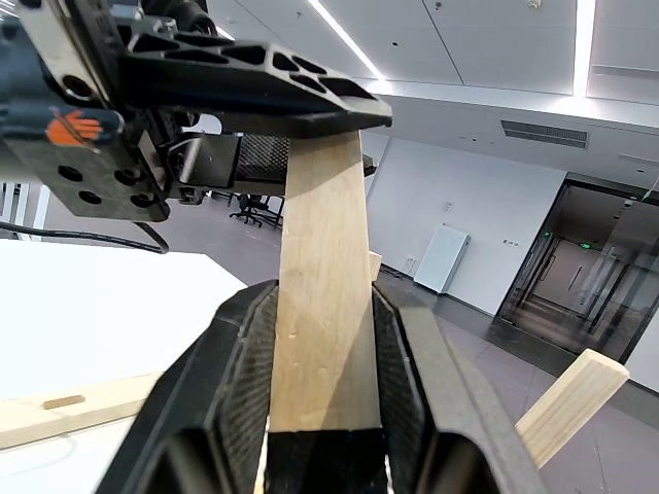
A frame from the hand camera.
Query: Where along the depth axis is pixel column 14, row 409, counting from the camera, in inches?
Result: Roughly 10.3 in.
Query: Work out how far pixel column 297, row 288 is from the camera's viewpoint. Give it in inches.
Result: Estimated at 3.7 in.
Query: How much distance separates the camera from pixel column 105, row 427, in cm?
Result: Close to 27.9 cm.
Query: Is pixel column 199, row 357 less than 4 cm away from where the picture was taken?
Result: No
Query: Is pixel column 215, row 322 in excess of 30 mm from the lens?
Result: Yes
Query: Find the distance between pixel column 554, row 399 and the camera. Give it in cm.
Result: Depth: 17.8 cm.
